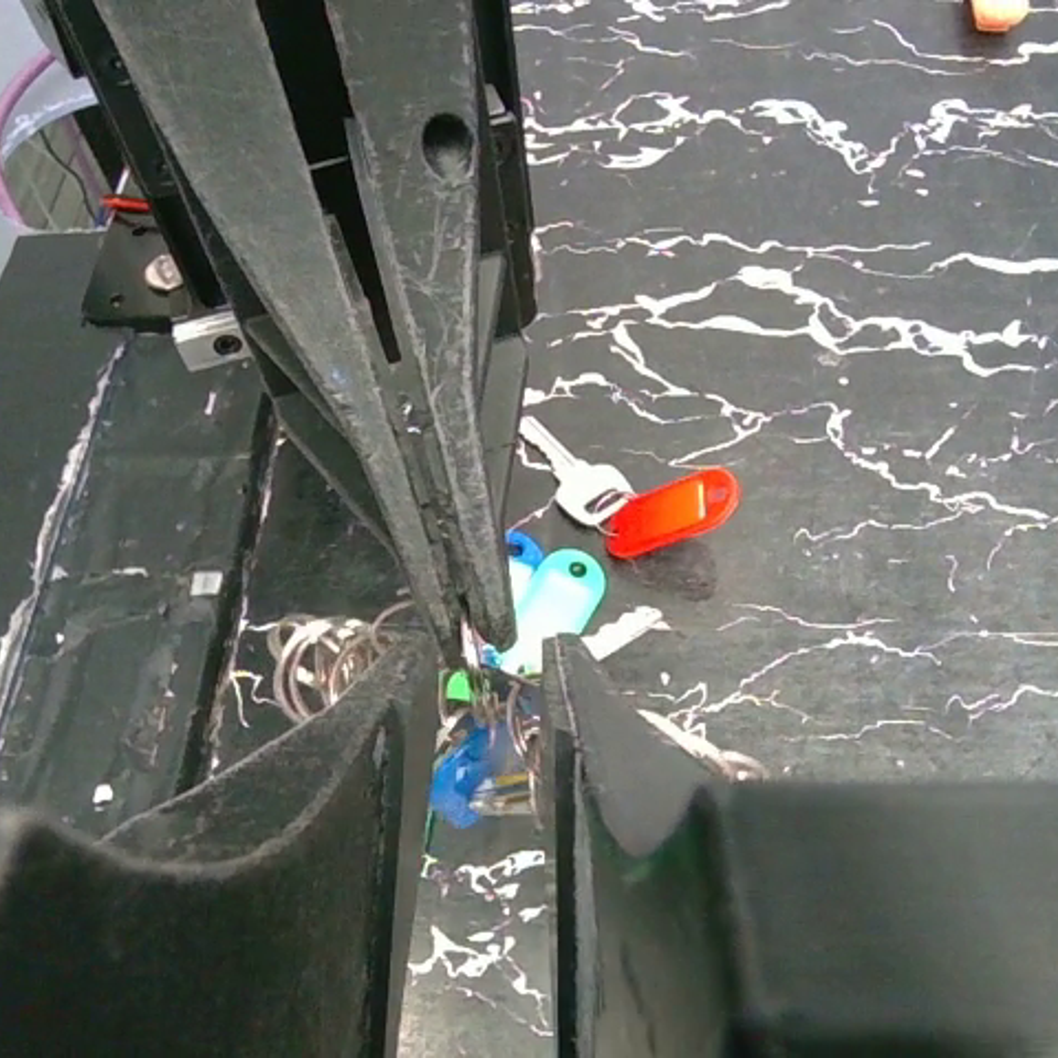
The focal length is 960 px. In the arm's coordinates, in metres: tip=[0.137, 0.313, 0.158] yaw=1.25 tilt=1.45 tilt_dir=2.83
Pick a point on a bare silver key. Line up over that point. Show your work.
Bare silver key: pixel (591, 486)
Going straight down, the gripper lands at: (526, 876)
Error right in the image ≈ 0.024 m
Error up in the image ≈ 0.129 m
Image right, in the arm's axes = (cos(yaw), sin(yaw)) = (cos(1.25), sin(1.25)) = (0.315, 0.949)
Image up, in the arm's axes = (-sin(yaw), cos(yaw)) = (-0.949, 0.315)
Move = error right * image right + error up * image up = 0.024 * (0.315, 0.949) + 0.129 * (-0.949, 0.315) = (-0.115, 0.063) m
Target = tip + move = (0.137, 0.313) + (-0.115, 0.063) = (0.022, 0.376) m
Length of the move = sqrt((-0.115)^2 + 0.063^2) = 0.131 m
Lined up before moving (within 0.02 m)? 0.131 >= 0.02, so no
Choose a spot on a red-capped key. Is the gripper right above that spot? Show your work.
Red-capped key: pixel (677, 512)
Going straight down, the gripper lands at: (526, 876)
Error right in the image ≈ 0.050 m
Error up in the image ≈ 0.104 m
Image right, in the arm's axes = (cos(yaw), sin(yaw)) = (cos(1.25), sin(1.25)) = (0.315, 0.949)
Image up, in the arm's axes = (-sin(yaw), cos(yaw)) = (-0.949, 0.315)
Move = error right * image right + error up * image up = 0.050 * (0.315, 0.949) + 0.104 * (-0.949, 0.315) = (-0.083, 0.080) m
Target = tip + move = (0.137, 0.313) + (-0.083, 0.080) = (0.054, 0.393) m
Length of the move = sqrt((-0.083)^2 + 0.080^2) = 0.115 m
Lined up (within 0.02 m)? 0.115 >= 0.02, so no
